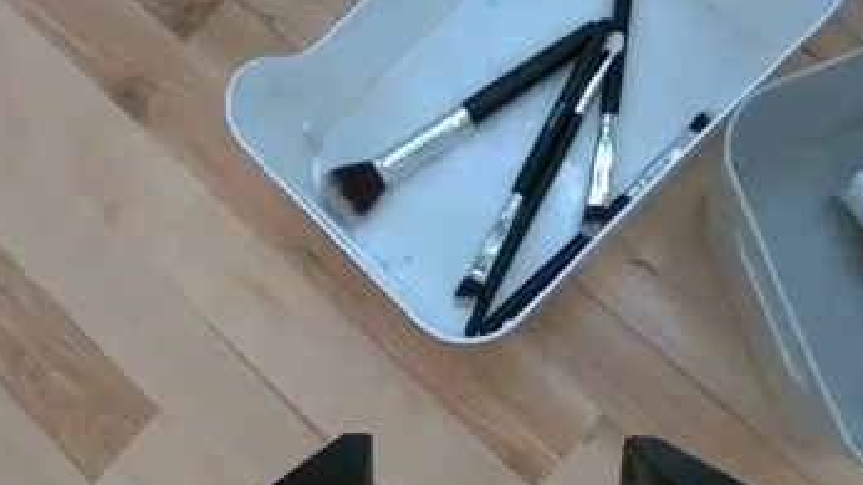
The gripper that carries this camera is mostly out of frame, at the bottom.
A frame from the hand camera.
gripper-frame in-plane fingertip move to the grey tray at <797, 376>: 119 millimeters to the right, 58 millimeters down
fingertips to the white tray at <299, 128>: 265 millimeters
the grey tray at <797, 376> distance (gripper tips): 209 millimeters
